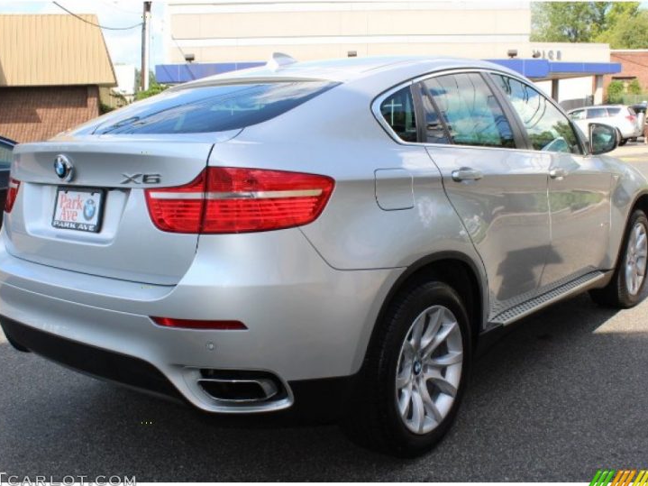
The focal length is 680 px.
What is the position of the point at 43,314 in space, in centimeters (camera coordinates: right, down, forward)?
(-117, 30, 287)

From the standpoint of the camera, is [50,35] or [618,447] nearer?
[618,447]

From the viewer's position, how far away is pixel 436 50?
104 feet

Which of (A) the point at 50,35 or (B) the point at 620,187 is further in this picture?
(A) the point at 50,35

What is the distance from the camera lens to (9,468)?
120 inches

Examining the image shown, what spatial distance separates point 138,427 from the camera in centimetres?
345

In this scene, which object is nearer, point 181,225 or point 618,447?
point 181,225

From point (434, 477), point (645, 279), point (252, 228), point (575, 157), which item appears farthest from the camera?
point (645, 279)

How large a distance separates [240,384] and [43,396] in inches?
72.0

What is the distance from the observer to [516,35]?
106ft

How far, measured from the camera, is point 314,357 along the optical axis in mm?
2536

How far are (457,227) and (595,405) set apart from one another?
4.35ft

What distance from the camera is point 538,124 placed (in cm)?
415

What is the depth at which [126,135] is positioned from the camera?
9.39 feet

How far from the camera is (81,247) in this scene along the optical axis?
277cm

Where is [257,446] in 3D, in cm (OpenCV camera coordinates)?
(-32, 96, 324)

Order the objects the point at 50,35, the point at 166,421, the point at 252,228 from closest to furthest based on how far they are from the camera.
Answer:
the point at 252,228 < the point at 166,421 < the point at 50,35

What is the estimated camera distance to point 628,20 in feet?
259

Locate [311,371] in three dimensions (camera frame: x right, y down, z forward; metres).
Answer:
(-0.05, 0.48, 2.55)

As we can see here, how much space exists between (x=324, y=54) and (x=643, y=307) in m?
28.0

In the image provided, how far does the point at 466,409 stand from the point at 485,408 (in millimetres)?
103

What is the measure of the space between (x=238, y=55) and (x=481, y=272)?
29530 millimetres

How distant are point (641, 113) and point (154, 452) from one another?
109 feet
